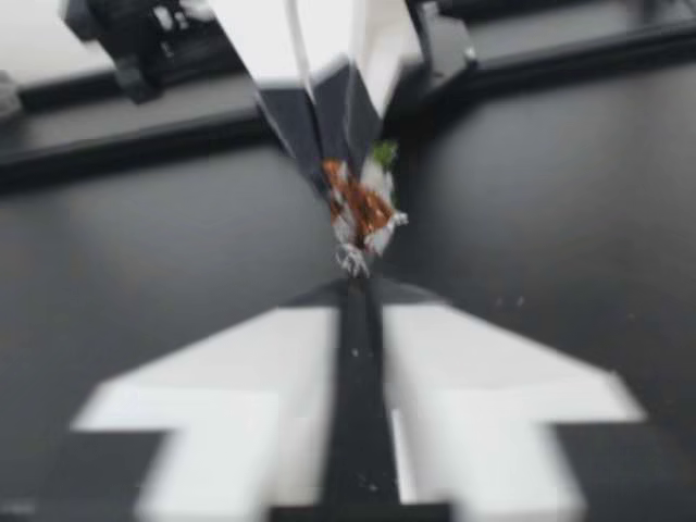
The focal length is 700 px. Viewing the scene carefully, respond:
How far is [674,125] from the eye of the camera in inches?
20.18

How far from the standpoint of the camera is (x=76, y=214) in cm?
58.2

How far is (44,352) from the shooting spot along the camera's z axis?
45.5 centimetres

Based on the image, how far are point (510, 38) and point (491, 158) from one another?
206 millimetres

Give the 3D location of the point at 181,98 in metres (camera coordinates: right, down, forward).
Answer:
(-0.195, -0.165, 0.717)

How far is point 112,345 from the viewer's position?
0.448m

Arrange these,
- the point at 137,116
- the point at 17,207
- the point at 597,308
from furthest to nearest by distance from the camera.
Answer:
the point at 137,116
the point at 17,207
the point at 597,308

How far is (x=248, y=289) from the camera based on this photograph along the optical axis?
46.4 centimetres

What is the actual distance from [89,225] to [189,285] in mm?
142

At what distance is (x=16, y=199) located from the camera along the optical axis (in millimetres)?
624

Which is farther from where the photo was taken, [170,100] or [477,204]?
[170,100]

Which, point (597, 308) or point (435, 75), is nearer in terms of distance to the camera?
point (597, 308)

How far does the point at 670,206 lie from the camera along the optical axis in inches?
17.59

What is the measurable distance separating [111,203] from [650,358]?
1.435 ft

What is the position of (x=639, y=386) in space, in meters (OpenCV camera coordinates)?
(0.136, 0.065, 0.349)

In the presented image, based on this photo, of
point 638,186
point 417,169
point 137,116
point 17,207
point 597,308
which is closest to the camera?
point 597,308

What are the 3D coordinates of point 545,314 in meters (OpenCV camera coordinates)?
(0.101, 0.033, 0.397)

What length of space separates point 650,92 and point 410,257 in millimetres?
255

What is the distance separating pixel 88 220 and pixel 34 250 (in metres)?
0.048

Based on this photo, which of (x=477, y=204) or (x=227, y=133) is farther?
(x=227, y=133)

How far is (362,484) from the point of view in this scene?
0.337 meters

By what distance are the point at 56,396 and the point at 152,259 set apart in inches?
4.97

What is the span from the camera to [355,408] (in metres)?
0.372
